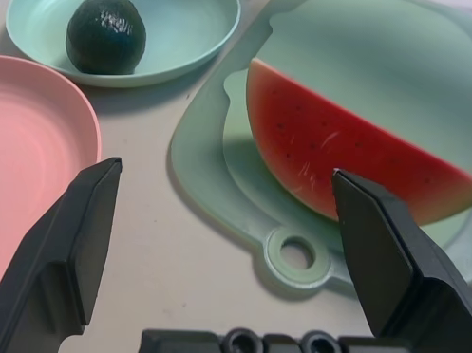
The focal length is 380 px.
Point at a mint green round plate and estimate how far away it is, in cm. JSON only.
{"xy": [186, 4], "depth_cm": 35.3}
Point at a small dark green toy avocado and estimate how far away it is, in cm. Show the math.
Pixel: (105, 33)
Edges: (66, 34), (145, 34)
Size in pixels = 145 − 66 = 79 px
Physical size ≈ 5.6 cm
Distance from the camera = focal length × physical size / size in pixels = 380 × 5.6 / 79 = 26.9 cm
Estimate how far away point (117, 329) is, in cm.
18.0
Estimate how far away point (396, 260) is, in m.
0.08
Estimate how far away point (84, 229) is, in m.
0.09
